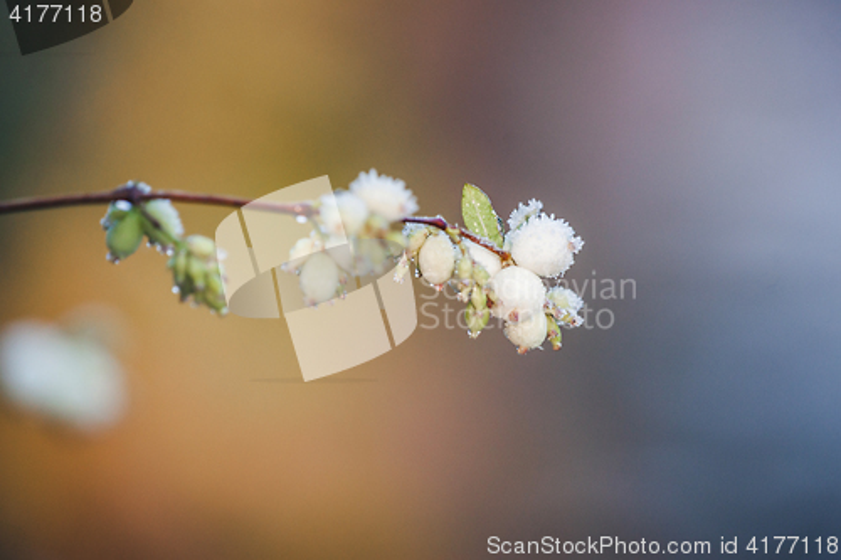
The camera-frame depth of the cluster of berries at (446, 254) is 0.088 m.
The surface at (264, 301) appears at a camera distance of 0.091 m.
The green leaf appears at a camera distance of 0.098 m.
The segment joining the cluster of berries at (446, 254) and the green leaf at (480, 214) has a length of 0.013 m.
